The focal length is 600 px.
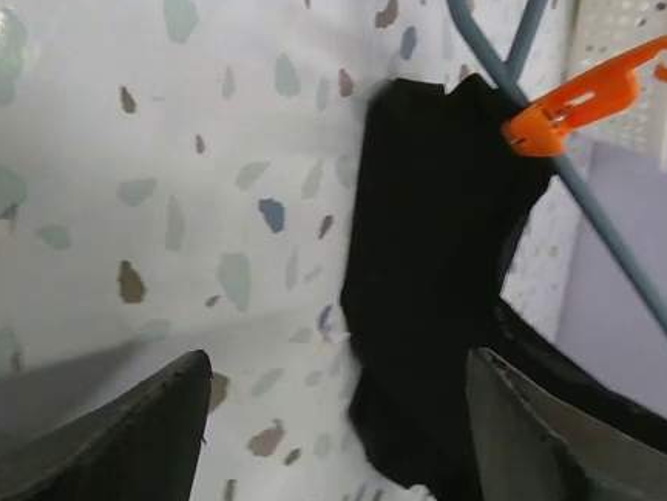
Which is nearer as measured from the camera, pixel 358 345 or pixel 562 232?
pixel 358 345

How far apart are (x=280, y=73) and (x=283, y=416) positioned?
121mm

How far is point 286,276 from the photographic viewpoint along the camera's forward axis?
0.208 m

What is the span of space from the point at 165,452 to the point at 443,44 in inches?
9.03

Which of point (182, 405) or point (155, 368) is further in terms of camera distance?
point (155, 368)

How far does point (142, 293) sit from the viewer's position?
0.156 m

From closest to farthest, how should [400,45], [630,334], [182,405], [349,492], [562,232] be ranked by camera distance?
[182,405] → [400,45] → [349,492] → [562,232] → [630,334]

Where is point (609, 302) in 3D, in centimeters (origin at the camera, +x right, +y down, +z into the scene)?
(32.1, 6.0, 68.0)

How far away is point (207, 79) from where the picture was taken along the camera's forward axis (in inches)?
6.32

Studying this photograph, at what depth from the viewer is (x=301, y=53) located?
192 millimetres

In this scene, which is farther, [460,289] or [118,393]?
[460,289]

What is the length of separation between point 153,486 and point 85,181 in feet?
0.221

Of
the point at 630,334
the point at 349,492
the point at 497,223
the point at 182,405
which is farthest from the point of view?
the point at 630,334

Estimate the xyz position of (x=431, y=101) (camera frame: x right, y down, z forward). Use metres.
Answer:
(0.038, -0.057, 0.230)

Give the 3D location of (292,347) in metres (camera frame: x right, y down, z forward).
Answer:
(-0.015, 0.035, 0.220)

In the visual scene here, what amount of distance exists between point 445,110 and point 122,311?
13.3cm

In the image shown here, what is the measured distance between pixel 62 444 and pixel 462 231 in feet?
0.522

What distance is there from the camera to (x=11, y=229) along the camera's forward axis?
12.4 centimetres

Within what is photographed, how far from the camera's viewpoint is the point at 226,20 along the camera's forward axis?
0.534 feet

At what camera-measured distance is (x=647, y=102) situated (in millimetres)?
445

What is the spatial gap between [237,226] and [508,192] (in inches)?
3.77

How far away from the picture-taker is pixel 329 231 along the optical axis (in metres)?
0.226

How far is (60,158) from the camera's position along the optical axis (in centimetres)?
13.0
